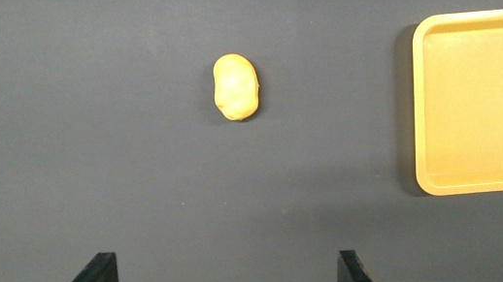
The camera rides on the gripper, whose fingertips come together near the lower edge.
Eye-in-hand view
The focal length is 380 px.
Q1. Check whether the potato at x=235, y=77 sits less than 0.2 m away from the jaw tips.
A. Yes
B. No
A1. B

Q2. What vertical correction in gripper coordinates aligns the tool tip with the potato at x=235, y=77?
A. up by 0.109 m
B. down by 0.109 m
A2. A

